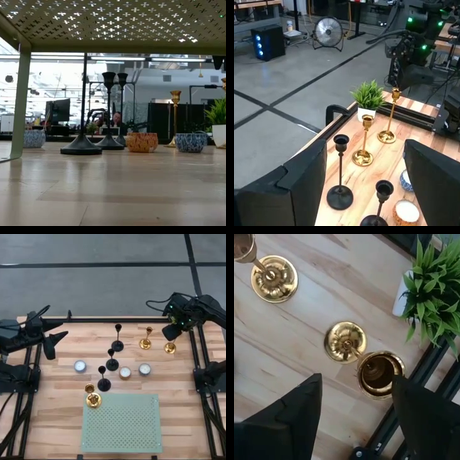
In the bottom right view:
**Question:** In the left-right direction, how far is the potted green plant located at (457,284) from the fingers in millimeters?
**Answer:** right 97 millimetres

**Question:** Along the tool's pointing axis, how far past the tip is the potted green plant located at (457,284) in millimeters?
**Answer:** 95 millimetres

